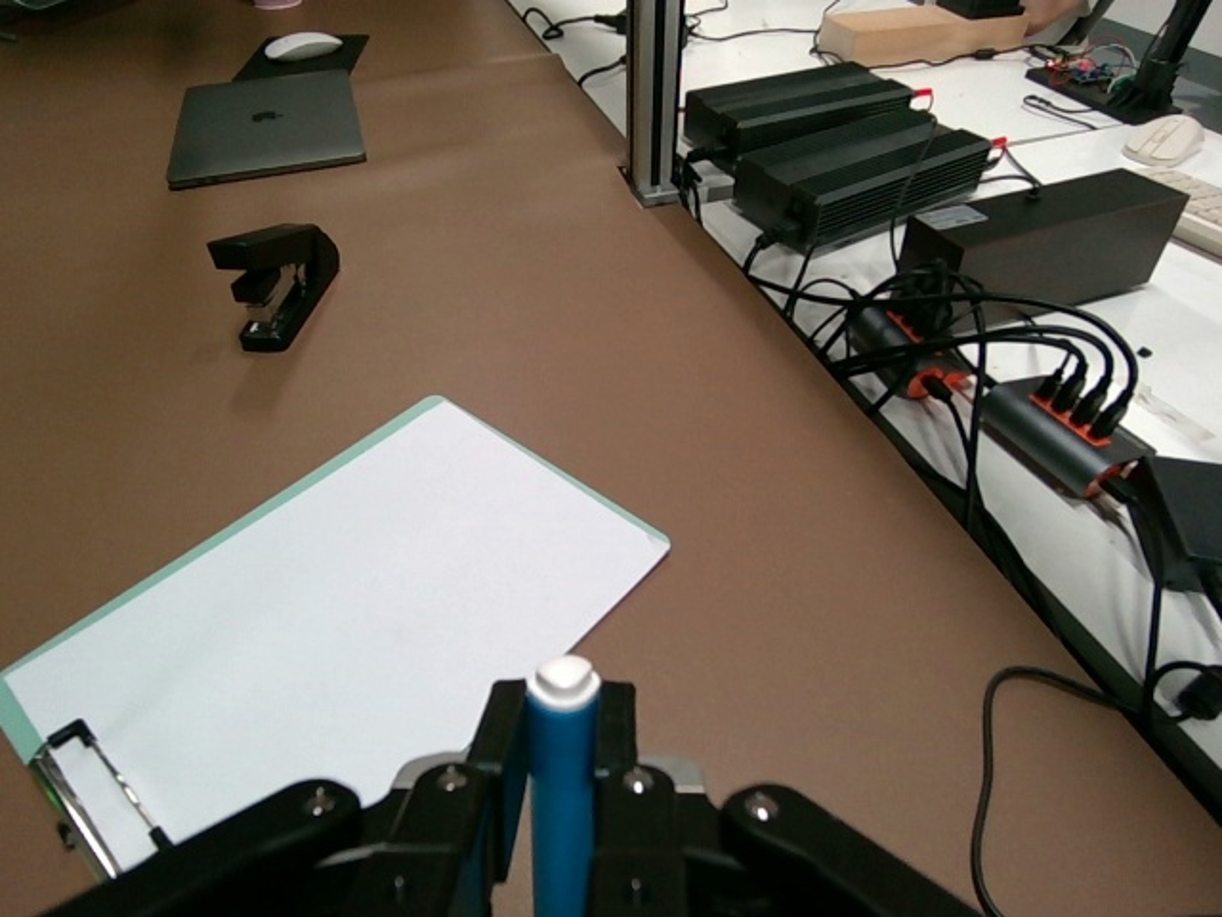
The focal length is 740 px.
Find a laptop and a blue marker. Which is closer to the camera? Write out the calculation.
Laptop: pixel (249, 128), depth ~ 88.8 cm
Blue marker: pixel (562, 688), depth ~ 14.8 cm
Comparison: 14.8 < 88.8
Closer to the camera: blue marker
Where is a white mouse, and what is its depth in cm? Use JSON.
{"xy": [1165, 142], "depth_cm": 84.3}
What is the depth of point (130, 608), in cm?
41.4
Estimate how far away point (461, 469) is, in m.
0.490
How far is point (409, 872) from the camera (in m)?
0.089
